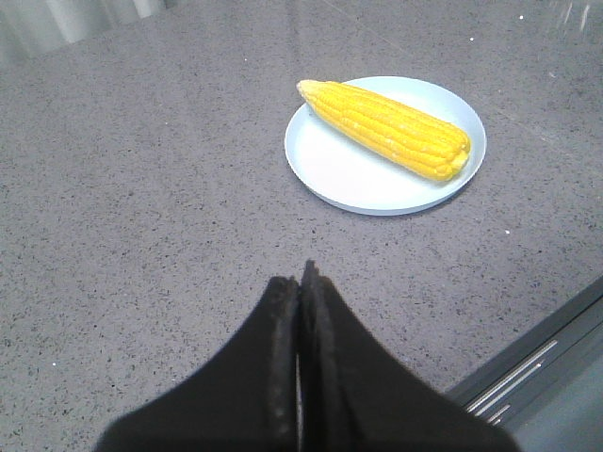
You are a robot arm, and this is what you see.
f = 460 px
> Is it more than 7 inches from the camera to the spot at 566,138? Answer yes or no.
yes
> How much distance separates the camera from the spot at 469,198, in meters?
Maybe 0.392 meters.
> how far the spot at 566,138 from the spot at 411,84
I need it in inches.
The distance is about 6.1 inches.
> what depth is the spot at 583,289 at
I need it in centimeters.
Roughly 33.2 centimeters.
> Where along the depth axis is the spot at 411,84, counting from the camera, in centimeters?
The spot at 411,84 sits about 48.2 centimeters away.
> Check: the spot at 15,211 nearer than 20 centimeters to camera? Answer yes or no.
no
